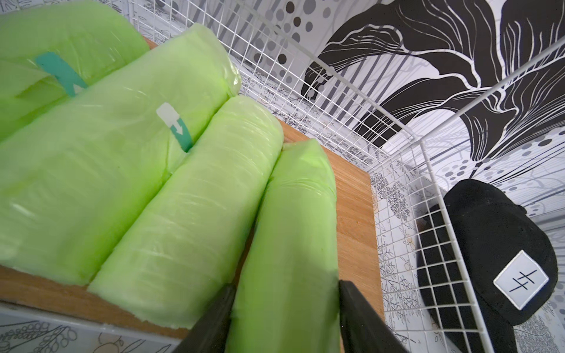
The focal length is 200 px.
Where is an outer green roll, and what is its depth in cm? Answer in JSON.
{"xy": [171, 262], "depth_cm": 7.8}
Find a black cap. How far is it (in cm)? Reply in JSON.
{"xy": [507, 249], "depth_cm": 22.9}
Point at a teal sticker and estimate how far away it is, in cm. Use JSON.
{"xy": [69, 77], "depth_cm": 9.3}
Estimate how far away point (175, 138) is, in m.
0.10
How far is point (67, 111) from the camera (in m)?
0.08
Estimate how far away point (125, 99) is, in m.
0.09
